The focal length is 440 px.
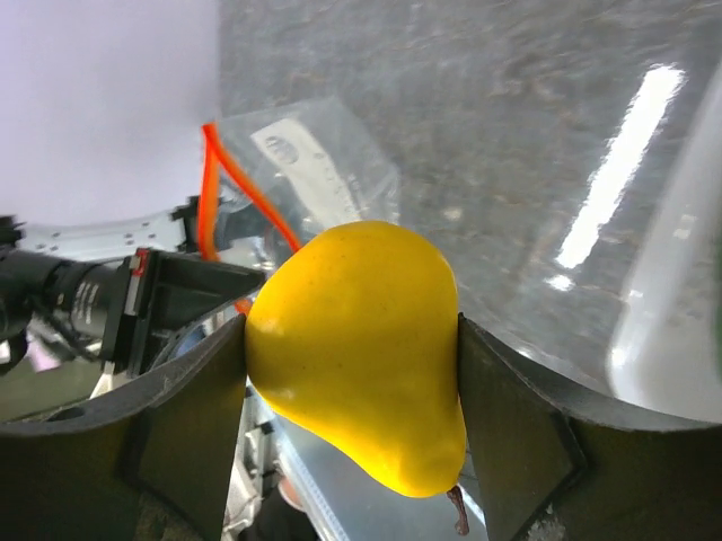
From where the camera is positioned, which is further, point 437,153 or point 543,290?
point 437,153

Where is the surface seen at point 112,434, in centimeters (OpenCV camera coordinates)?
(-3.6, 2.4, 6.4)

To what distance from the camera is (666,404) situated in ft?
0.654

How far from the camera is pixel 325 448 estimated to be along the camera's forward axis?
74.6cm

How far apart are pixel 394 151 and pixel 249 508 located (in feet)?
3.173

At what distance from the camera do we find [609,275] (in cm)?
30.1

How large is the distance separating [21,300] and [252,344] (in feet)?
0.897

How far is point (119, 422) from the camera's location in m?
0.068

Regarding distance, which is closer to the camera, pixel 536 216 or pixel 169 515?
pixel 169 515

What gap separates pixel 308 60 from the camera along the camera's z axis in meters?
0.546

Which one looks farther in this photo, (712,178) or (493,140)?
(493,140)

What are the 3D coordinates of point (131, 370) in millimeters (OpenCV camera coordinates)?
(-173, 75, 334)

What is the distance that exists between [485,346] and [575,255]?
0.785 ft

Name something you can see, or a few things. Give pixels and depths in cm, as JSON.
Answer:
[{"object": "yellow fruit", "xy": [359, 344], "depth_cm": 12.7}]

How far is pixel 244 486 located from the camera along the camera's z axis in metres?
1.077

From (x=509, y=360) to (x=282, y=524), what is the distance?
104.6cm

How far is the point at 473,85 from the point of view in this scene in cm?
35.9

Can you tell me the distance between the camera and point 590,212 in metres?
0.302
